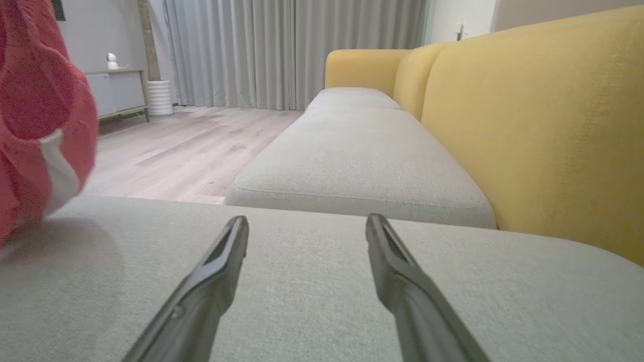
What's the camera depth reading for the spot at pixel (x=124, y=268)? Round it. 27 cm
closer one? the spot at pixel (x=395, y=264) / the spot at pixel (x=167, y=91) The spot at pixel (x=395, y=264)
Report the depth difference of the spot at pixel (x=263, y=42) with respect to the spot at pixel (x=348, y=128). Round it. 254 cm
